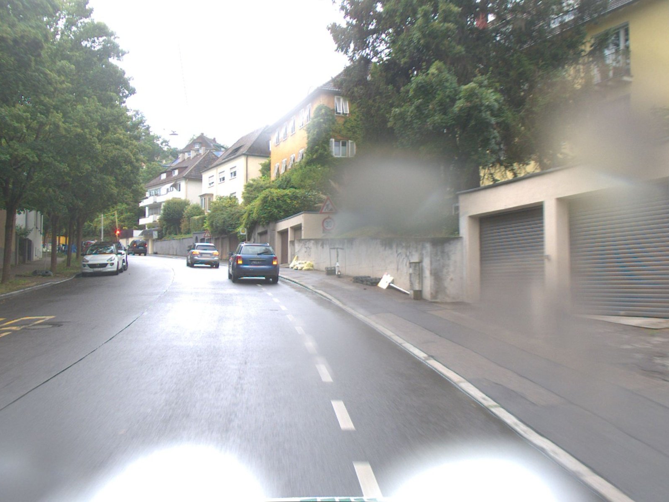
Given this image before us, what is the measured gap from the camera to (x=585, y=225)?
13.5 m

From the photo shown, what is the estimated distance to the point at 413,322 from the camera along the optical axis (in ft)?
42.7

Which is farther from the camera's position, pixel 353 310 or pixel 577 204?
pixel 353 310

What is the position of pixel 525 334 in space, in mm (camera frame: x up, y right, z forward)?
(-1308, 3149, 11203)

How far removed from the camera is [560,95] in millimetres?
20871

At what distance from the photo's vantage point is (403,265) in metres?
20.2

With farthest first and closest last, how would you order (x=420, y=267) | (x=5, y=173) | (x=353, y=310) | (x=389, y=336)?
(x=5, y=173)
(x=420, y=267)
(x=353, y=310)
(x=389, y=336)

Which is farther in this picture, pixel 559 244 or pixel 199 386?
pixel 559 244

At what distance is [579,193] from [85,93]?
1683cm

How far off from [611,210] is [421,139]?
300 inches

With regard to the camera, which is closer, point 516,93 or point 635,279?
point 635,279

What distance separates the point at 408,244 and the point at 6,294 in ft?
39.3

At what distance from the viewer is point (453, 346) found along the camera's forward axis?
1024cm

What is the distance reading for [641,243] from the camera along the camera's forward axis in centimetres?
1250

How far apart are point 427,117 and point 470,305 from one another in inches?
242

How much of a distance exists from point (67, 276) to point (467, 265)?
68.9 feet

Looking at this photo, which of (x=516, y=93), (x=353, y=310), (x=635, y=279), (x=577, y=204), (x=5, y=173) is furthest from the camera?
(x=516, y=93)

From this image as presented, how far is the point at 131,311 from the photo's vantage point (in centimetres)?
1442

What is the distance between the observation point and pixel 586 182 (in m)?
13.2

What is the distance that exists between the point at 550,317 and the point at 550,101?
33.4ft

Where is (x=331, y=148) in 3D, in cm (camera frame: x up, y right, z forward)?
(772, -22, 5348)

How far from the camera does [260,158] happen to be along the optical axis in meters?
79.2

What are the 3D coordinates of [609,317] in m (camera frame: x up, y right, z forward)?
(-1.16, 5.06, 12.54)
